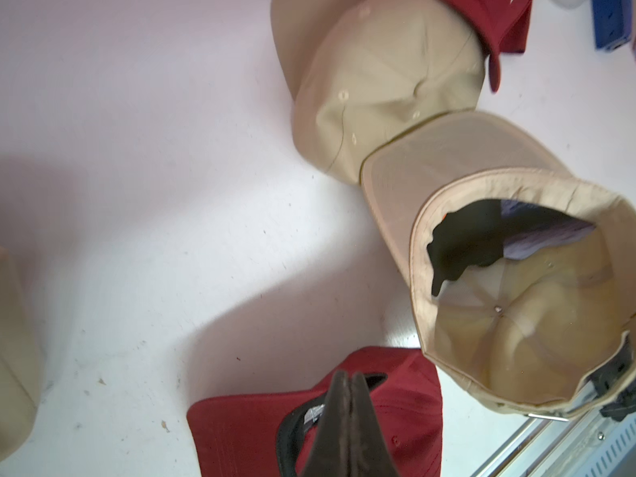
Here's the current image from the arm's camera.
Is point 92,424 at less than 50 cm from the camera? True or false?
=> true
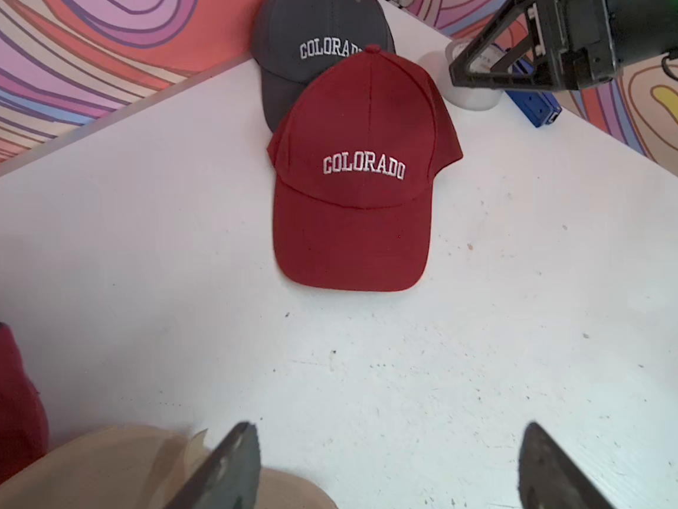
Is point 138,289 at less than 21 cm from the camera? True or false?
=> false
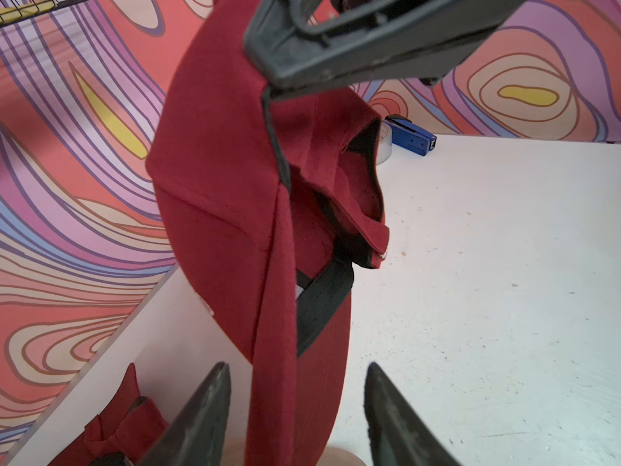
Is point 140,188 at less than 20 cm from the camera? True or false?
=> false
